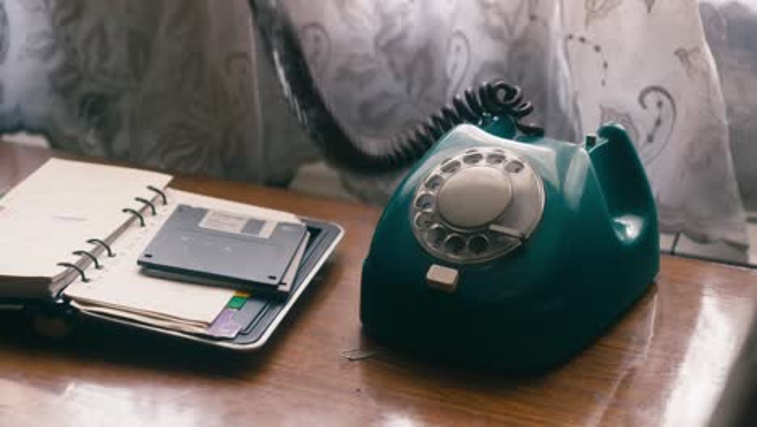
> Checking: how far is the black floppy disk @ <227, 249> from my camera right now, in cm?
92.9 cm.
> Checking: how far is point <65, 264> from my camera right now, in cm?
89.9 cm.
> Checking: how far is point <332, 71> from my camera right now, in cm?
107.0 cm.
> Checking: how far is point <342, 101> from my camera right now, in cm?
107.9 cm.
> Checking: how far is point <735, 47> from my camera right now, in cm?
98.0 cm.
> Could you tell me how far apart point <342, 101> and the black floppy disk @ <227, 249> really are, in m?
0.192 m.
